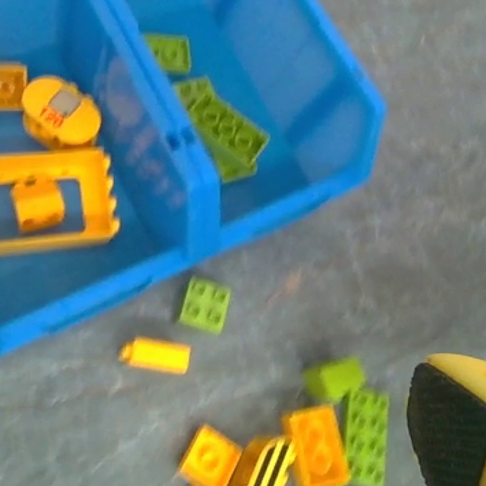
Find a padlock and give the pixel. Not found
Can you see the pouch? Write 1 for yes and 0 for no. 0
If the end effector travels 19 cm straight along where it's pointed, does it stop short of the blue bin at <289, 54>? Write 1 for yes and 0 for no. 1
